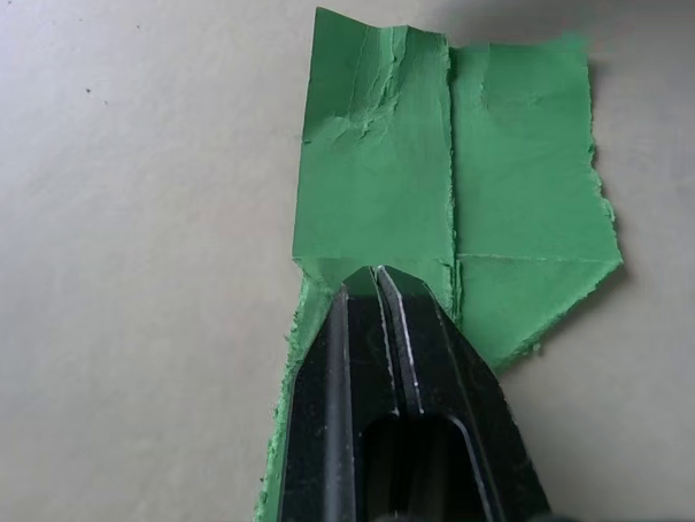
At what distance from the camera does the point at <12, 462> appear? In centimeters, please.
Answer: 9.3 centimeters
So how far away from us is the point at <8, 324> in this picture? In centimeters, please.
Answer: 10.7 centimeters
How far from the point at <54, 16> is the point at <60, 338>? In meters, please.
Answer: 0.125 meters
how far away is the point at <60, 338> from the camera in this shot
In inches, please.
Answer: 4.1 inches
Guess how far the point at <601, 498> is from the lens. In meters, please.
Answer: 0.085 meters
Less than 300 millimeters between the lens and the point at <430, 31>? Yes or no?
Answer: yes
